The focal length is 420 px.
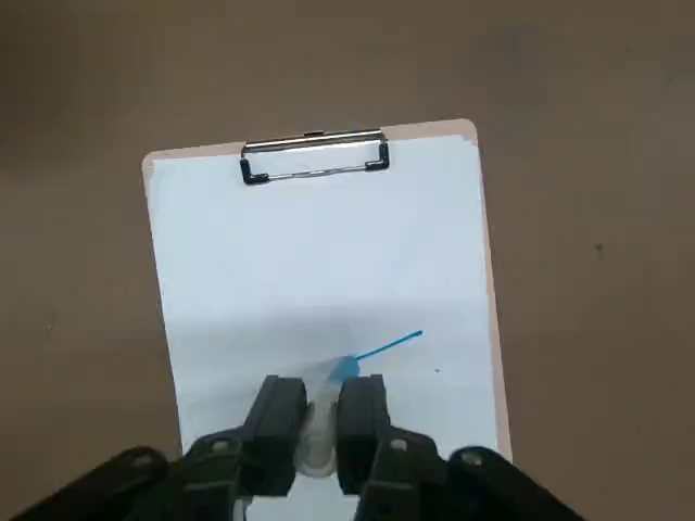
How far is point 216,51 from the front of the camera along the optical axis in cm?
27.0

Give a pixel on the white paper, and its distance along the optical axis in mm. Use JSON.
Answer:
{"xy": [315, 261], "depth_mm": 277}

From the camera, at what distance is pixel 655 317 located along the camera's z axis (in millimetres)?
307

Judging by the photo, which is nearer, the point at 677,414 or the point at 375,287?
the point at 375,287

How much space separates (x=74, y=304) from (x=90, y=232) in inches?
1.85

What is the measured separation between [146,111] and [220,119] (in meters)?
0.047

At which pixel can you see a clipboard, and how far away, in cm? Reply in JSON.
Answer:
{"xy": [502, 407], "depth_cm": 29.6}

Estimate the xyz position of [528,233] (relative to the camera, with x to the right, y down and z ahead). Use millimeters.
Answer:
(125, -22, 295)

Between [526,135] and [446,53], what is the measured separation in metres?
0.079

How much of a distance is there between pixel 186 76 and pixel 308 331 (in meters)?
0.184

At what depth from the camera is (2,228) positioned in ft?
0.855

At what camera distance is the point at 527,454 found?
11.82 inches

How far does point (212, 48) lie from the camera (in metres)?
0.270

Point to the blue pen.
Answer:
[317,433]

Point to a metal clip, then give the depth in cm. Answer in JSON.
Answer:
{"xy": [315, 154], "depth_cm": 27.5}

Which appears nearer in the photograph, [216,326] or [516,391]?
[216,326]

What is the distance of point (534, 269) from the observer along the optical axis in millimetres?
296

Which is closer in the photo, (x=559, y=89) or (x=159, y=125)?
(x=159, y=125)

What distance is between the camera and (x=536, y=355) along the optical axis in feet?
0.980

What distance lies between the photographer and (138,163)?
0.877 ft

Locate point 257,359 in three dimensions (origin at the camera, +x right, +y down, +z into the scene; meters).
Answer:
(-0.061, 0.063, 0.277)
